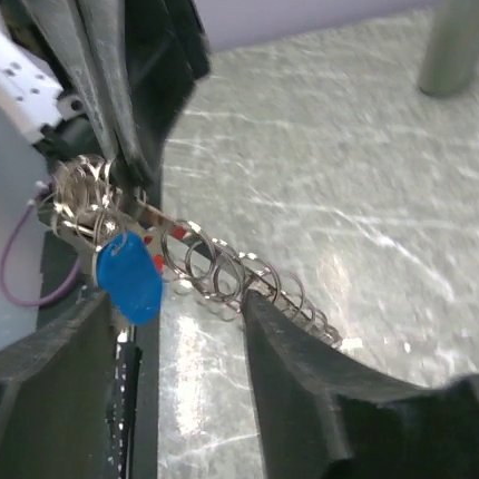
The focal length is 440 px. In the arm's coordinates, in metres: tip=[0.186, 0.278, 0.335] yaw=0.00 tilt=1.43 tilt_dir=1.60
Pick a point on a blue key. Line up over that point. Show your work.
Blue key: at (127, 272)
Where the gripper would land: (261, 438)
Offset right in the image ~ -0.012 m
Offset up in the image ~ 0.003 m
Image right, in the arm's axes = (cos(yaw), sin(yaw)) = (cos(0.00), sin(0.00)) = (1.000, 0.000)
Image up, in the arm's axes = (-sin(yaw), cos(yaw)) = (0.000, 1.000)
Move = offset right * image right + offset up * image up = -0.012 * (1.000, 0.000) + 0.003 * (0.000, 1.000) = (-0.012, 0.003) m
Target = tip + move = (0.186, 0.278) + (-0.012, 0.003) = (0.174, 0.281) m
Length of the move = sqrt((-0.012)**2 + 0.003**2) = 0.012 m
Lined up to begin with (within 0.02 m)? 0.012 < 0.02, so yes
